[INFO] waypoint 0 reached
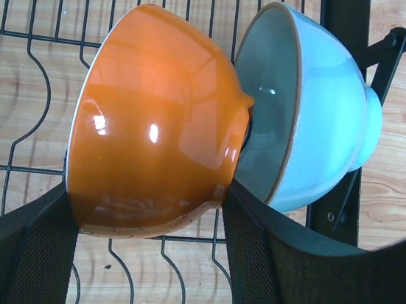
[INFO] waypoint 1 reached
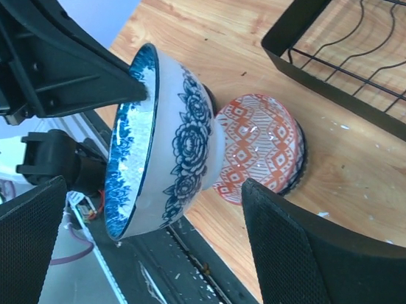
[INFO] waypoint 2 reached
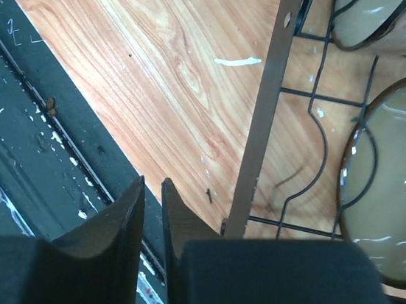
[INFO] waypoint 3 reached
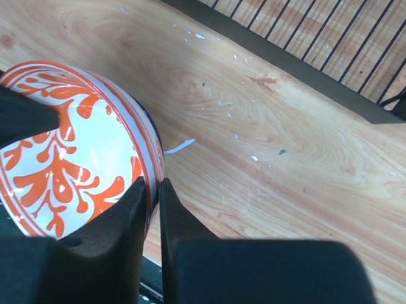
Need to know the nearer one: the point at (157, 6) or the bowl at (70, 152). bowl at (70, 152)
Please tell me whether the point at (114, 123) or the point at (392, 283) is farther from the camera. point at (114, 123)
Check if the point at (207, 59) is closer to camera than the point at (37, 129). no
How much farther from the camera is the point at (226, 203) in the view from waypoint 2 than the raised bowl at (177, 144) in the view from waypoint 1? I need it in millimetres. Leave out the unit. 103
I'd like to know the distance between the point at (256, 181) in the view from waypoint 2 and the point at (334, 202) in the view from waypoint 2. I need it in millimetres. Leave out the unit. 66
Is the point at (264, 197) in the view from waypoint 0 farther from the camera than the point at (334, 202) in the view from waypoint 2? no
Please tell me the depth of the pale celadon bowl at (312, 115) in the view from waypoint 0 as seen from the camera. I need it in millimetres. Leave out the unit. 133
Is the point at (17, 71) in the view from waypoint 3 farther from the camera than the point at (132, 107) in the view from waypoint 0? yes
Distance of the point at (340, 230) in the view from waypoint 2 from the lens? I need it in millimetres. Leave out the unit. 245
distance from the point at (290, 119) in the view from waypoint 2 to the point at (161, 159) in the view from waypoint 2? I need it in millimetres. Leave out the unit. 100
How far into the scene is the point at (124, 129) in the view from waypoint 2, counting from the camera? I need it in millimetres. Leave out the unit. 238
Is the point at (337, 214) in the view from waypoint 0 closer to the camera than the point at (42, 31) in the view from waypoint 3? yes
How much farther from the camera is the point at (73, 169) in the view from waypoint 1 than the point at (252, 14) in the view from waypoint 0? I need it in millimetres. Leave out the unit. 223
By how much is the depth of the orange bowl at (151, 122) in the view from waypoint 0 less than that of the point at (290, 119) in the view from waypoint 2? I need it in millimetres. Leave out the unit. 135
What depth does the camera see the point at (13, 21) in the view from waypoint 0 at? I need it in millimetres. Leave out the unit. 217
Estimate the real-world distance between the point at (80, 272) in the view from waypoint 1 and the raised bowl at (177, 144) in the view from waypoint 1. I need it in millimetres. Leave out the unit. 474
